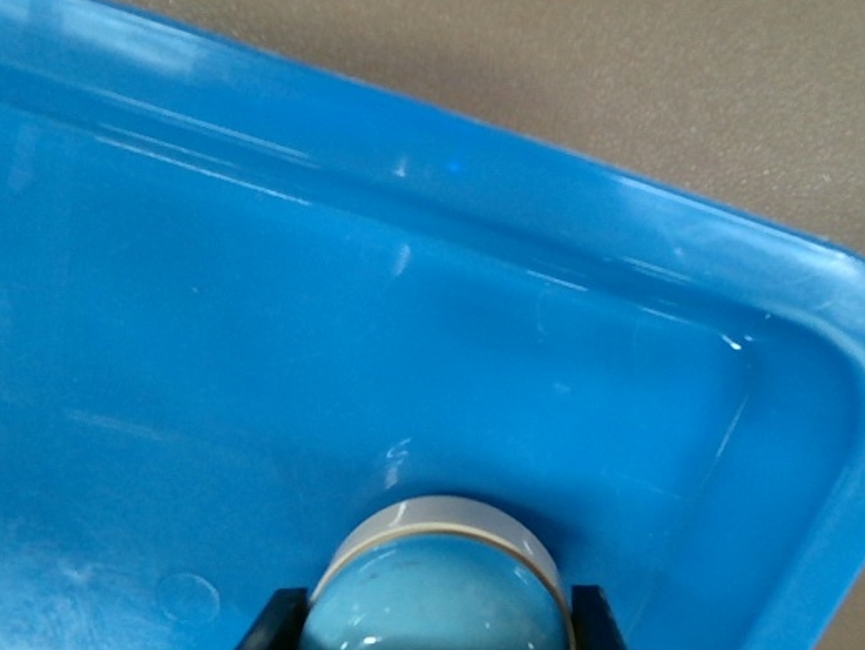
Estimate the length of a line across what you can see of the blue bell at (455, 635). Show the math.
Physical span ≈ 5.7 cm
Edges: (301, 635), (575, 635)
Span in pixels = 575 - 301 = 274 px
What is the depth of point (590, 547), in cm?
16.0
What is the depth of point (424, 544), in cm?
13.2
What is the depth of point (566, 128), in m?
0.129
